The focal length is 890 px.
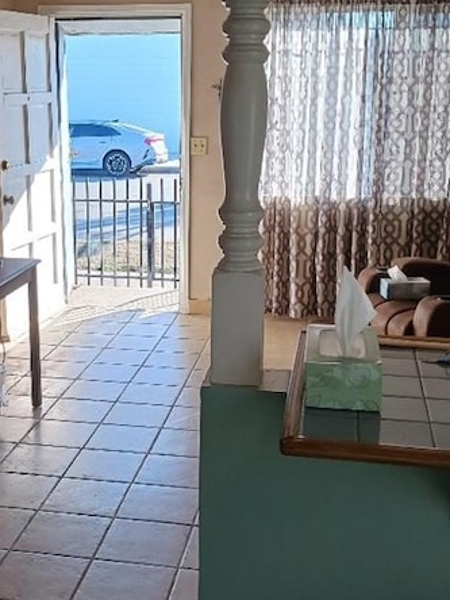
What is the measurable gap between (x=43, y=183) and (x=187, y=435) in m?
2.50

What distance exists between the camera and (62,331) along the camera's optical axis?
5698mm

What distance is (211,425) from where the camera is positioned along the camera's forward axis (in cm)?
169

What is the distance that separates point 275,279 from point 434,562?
14.3 ft

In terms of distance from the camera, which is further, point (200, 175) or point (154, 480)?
point (200, 175)

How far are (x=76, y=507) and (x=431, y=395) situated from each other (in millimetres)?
1953

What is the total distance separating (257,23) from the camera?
1.60m

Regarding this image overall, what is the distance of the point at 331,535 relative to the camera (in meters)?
1.69

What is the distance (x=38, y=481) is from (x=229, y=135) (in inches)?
89.8

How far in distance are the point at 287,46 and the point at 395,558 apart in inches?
178

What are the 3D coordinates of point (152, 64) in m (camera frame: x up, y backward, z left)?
(2.91, -10.93, 0.90)

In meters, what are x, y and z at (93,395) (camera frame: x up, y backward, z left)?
(-0.49, -4.54, 0.68)

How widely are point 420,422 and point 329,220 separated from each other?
431 cm

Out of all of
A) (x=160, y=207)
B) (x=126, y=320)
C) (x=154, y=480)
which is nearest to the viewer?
(x=154, y=480)

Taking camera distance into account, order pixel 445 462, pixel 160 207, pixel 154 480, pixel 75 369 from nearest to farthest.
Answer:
1. pixel 445 462
2. pixel 154 480
3. pixel 75 369
4. pixel 160 207

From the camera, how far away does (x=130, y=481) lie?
11.7 ft

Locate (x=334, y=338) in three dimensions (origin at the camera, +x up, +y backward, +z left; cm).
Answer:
(-7, -174, -21)

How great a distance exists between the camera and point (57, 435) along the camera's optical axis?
13.1 ft

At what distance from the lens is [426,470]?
1.64 metres

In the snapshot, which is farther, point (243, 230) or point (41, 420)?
point (41, 420)

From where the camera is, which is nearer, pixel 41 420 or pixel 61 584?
pixel 61 584

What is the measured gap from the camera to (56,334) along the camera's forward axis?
5.63 m

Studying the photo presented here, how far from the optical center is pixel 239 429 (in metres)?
1.68
